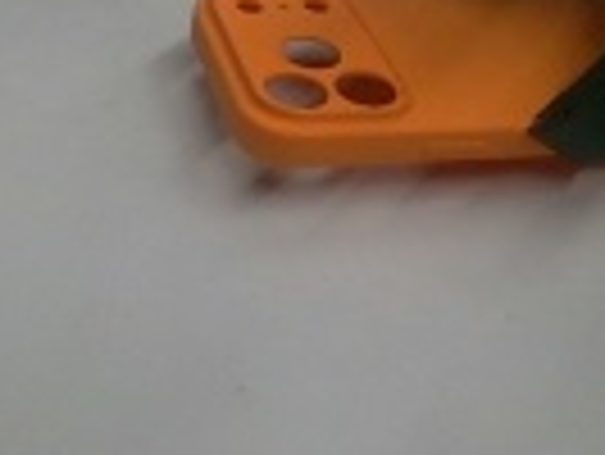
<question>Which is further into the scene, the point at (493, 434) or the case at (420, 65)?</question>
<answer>case at (420, 65)</answer>
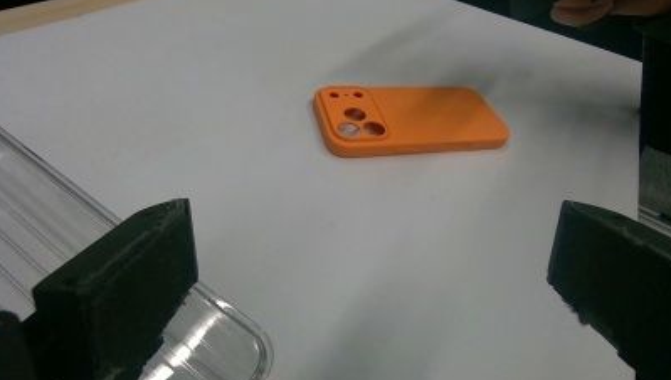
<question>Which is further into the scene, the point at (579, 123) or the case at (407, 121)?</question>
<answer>point at (579, 123)</answer>
